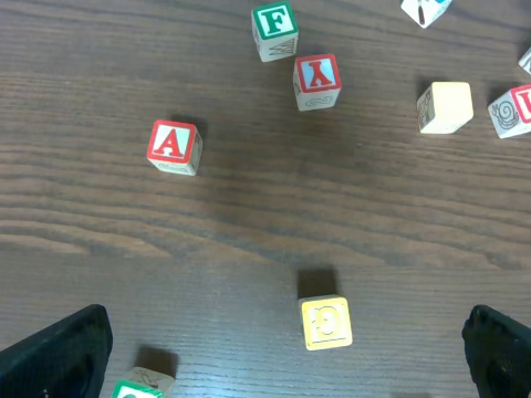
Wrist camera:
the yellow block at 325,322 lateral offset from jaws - right: 27 mm
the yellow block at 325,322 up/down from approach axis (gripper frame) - down: 101 mm
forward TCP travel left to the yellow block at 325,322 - 102 mm
